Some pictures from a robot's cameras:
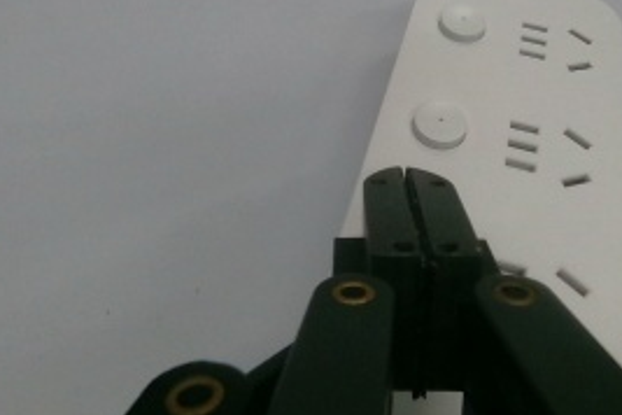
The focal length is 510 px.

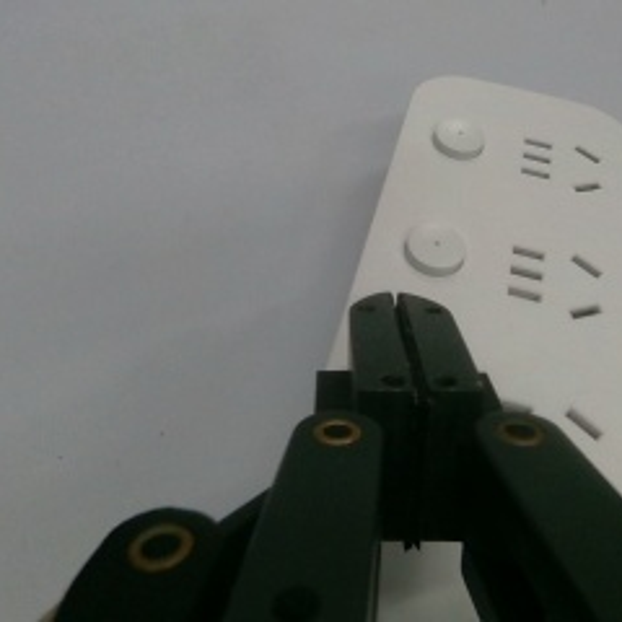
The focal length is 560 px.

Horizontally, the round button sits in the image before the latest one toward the right.
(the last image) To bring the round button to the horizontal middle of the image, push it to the left.
